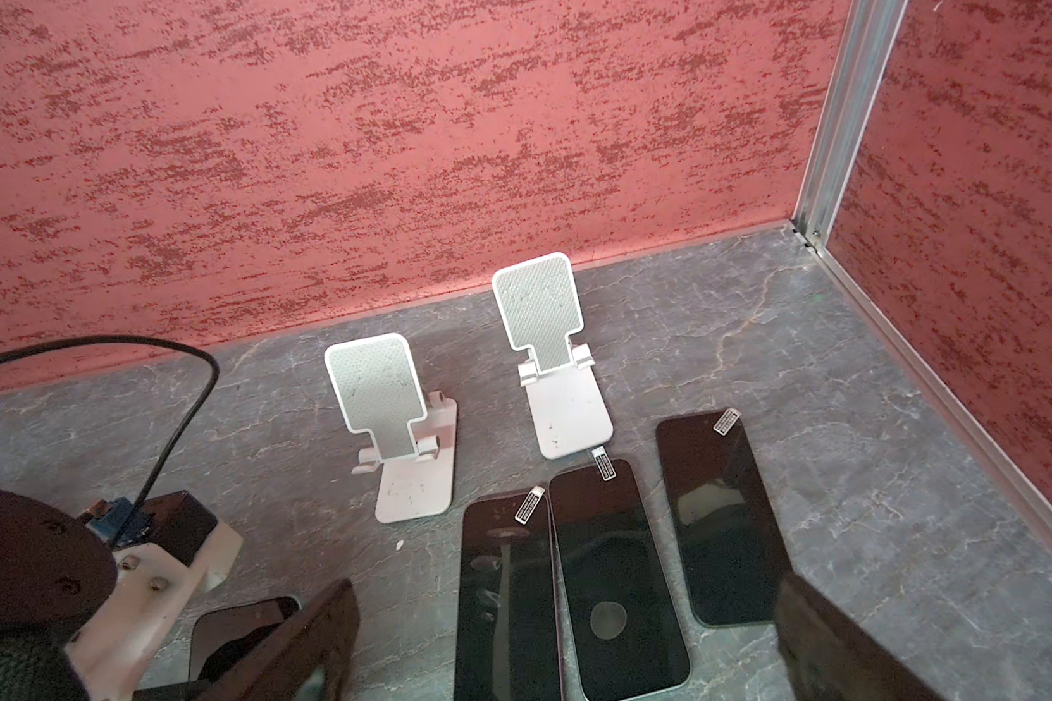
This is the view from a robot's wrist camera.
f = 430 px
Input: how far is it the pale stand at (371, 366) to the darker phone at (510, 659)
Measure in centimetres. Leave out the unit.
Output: 21.8
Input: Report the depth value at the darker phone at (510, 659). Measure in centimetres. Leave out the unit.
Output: 28.1
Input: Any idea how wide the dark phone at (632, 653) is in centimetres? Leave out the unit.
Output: 6.9
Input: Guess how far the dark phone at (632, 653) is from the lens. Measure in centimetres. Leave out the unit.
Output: 27.3
